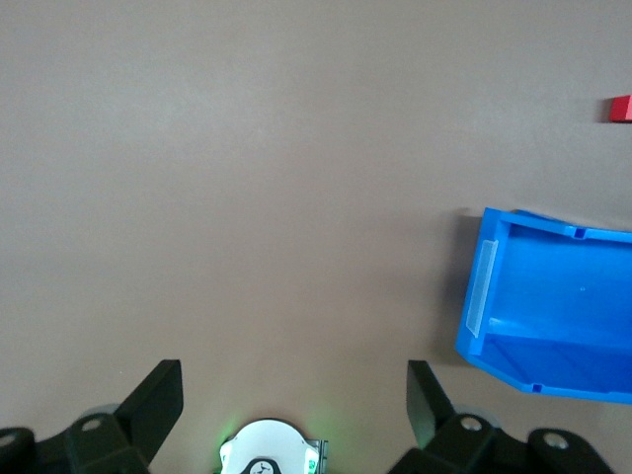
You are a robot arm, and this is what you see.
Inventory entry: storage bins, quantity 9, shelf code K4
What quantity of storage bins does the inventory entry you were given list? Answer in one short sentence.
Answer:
The entry lists 9 storage bins.
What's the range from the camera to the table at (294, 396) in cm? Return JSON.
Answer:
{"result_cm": 68.8}
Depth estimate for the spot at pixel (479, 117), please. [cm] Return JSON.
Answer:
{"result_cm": 59.2}
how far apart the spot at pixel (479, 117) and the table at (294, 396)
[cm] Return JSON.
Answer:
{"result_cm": 56.5}
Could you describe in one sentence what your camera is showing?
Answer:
A plain greyish-beige surface with an open blue plastic bin at the right, a small red block at the right edge above it, and black gripper fingers either side of a white, green-lit device at the bottom.
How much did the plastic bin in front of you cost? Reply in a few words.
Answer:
Can't tell from the photo.
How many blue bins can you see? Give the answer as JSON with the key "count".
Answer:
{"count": 1}
